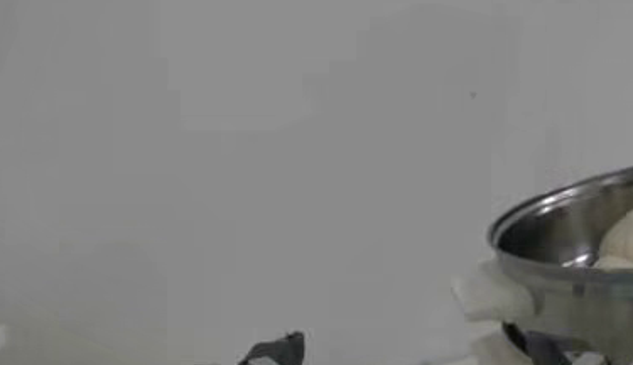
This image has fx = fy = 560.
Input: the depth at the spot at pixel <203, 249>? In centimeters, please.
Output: 72.1 centimeters
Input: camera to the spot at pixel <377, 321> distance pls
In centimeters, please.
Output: 70.8 centimeters
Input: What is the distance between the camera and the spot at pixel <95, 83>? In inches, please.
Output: 28.1 inches
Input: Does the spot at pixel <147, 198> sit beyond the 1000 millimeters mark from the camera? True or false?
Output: false
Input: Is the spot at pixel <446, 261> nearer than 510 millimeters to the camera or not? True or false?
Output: false
